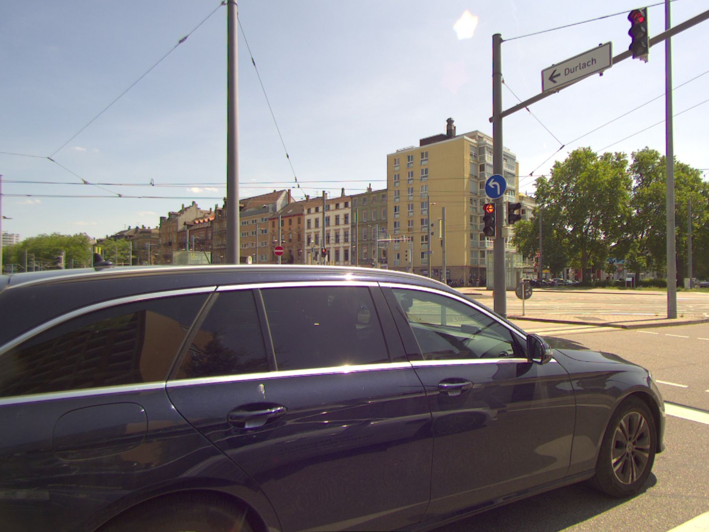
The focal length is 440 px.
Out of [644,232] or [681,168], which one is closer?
[644,232]

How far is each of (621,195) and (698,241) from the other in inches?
550

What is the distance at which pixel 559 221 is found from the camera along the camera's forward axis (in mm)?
62903

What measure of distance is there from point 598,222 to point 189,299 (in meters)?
69.3

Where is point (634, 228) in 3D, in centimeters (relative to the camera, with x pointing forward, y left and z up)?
(6202, -4025, 511)

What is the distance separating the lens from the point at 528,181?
6990 centimetres

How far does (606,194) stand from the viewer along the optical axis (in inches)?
2238

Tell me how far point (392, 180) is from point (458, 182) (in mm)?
14054

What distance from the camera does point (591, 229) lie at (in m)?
61.4

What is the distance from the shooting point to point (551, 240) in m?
67.0

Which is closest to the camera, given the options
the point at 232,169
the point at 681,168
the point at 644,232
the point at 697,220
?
the point at 232,169

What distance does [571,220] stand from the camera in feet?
202

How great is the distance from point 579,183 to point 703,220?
19.6 m

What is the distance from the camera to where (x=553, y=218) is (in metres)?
63.4

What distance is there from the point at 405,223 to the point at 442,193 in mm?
8505

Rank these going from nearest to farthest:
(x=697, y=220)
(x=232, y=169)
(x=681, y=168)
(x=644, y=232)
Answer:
1. (x=232, y=169)
2. (x=697, y=220)
3. (x=644, y=232)
4. (x=681, y=168)

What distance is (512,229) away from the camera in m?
78.1

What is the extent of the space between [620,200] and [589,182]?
32.9ft

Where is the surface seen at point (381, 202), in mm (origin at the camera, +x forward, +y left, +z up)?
(79434, -4958, 11095)

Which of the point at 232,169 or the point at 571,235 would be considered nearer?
the point at 232,169

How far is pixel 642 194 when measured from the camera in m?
59.7

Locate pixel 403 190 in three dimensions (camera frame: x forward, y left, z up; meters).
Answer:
(75.81, -8.65, 12.56)

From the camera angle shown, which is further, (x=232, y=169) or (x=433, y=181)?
(x=433, y=181)
